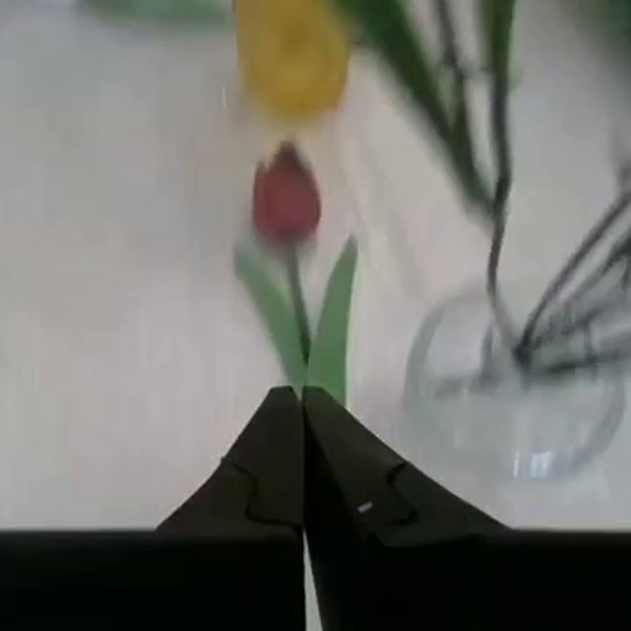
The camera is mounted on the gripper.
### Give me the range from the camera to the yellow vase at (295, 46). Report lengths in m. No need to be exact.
0.29

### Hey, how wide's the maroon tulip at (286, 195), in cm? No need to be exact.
3

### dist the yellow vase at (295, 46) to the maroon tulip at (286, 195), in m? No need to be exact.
0.08

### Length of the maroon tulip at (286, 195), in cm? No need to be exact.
5

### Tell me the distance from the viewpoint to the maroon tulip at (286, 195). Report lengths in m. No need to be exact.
0.28

